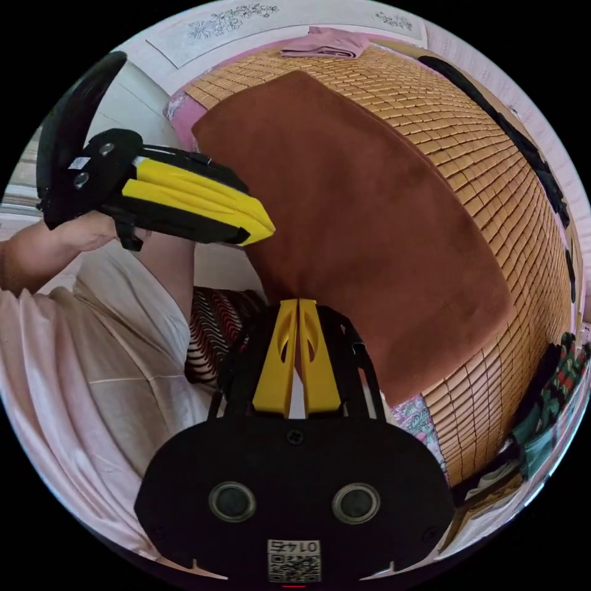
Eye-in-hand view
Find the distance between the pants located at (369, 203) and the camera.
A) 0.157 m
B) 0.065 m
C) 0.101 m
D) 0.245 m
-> A
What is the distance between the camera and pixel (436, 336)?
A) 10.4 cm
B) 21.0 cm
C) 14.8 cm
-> C
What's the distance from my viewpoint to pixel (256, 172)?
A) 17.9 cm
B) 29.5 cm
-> A
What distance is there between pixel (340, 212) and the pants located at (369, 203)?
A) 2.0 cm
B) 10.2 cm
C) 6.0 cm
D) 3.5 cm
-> D
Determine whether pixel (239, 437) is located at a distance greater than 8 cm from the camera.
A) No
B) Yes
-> A
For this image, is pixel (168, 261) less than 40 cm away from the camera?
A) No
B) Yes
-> B
